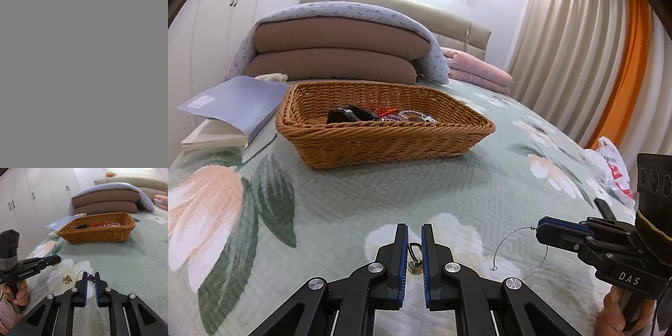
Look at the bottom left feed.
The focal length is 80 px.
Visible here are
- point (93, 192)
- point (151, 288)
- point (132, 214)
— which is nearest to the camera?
point (151, 288)

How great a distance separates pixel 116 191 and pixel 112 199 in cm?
7.9

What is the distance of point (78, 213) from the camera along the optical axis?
71.9 cm

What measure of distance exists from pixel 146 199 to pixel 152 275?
0.671m

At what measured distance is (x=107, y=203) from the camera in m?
0.555

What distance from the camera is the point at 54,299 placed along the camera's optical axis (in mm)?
63

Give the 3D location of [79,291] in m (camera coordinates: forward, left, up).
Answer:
(0.077, 0.005, -0.042)

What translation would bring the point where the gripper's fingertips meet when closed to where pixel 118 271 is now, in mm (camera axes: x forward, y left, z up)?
(33, -64, -4)

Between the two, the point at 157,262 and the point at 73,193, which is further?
the point at 73,193

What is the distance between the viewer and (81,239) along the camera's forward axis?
29.2 cm

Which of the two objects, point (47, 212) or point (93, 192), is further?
point (47, 212)

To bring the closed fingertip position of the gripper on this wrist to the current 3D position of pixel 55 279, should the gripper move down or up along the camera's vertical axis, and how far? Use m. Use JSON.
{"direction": "down", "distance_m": 0.034}

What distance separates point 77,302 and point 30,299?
0.668ft

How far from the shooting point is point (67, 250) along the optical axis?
0.294 m

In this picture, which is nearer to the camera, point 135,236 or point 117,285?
point 117,285

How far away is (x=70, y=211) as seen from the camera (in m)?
0.777

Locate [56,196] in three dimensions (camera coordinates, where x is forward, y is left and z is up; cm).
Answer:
(118.1, 54.3, 106.5)

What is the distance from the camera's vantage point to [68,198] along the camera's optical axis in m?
1.435

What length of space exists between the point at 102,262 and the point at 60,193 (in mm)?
1665

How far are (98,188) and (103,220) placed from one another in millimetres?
426

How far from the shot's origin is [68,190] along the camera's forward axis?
136.3cm

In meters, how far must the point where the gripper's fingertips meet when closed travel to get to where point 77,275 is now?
0.071

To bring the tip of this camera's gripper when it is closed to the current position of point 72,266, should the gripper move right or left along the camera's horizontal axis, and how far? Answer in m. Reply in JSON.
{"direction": "left", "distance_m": 0.045}

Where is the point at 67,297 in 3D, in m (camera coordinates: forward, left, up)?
(0.065, 0.016, -0.042)

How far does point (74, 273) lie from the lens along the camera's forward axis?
19.6cm

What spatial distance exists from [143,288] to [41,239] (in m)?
1.312

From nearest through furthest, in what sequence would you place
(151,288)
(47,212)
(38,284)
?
(151,288), (38,284), (47,212)
